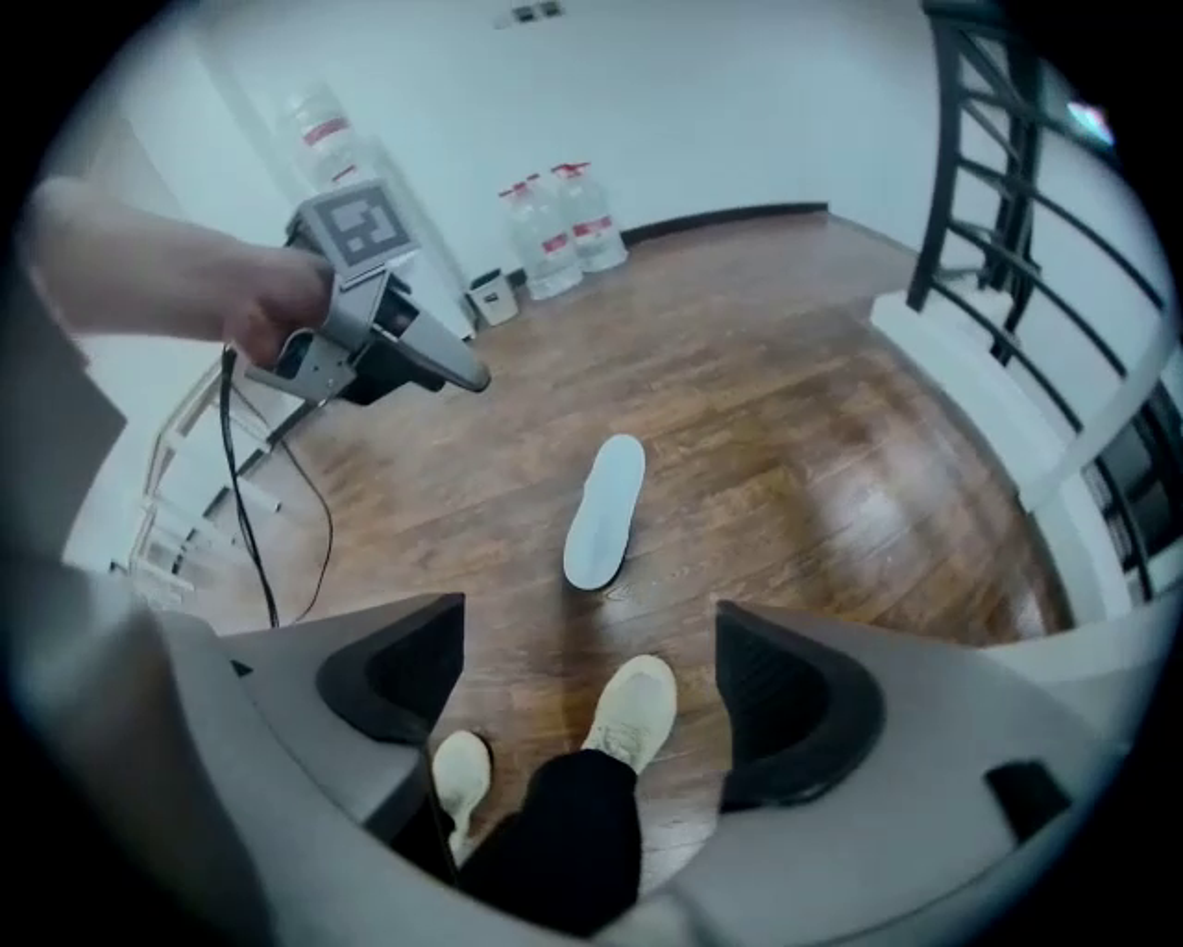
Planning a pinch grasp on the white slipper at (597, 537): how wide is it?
105mm.
